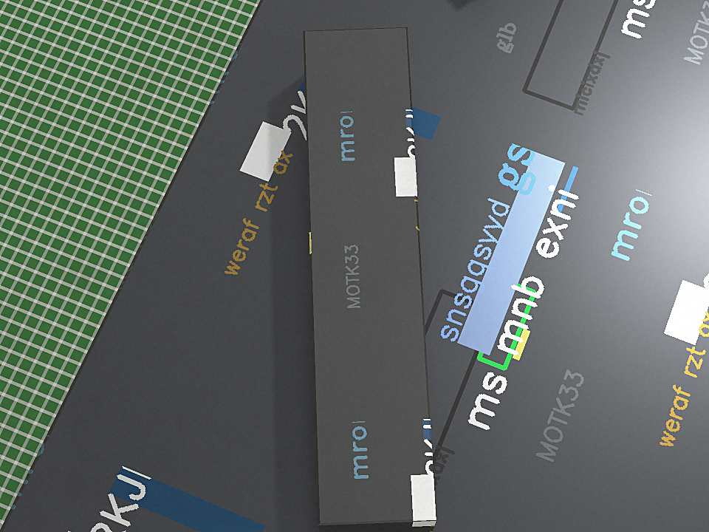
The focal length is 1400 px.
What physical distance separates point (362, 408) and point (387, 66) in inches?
5.98

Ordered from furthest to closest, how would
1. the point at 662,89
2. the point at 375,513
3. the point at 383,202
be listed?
the point at 662,89, the point at 383,202, the point at 375,513

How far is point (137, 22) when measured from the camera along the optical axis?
5.027 feet

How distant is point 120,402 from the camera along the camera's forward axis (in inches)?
23.76

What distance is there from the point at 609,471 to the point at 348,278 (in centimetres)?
13.8

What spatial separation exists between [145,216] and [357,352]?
920 mm

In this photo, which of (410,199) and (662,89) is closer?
(410,199)

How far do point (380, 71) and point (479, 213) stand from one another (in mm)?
79

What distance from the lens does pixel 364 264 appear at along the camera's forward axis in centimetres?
58.0

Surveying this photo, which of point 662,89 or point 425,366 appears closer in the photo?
point 425,366

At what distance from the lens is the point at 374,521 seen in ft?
1.790

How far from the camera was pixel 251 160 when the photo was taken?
640 millimetres

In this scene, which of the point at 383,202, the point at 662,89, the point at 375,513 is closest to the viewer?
the point at 375,513

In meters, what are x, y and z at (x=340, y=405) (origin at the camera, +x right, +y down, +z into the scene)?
(-0.006, 0.056, 0.561)

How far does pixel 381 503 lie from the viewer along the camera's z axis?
54.8cm

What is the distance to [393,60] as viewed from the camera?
2.005 feet

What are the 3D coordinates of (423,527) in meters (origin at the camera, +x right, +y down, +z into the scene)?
(0.028, 0.105, 0.562)

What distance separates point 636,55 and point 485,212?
10.8 centimetres

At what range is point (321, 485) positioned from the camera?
0.550 metres

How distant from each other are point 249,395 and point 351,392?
0.200 feet

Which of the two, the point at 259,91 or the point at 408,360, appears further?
the point at 259,91

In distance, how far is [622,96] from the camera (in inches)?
25.61

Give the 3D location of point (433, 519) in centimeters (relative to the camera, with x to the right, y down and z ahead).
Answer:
(3.1, 9.8, 54.6)
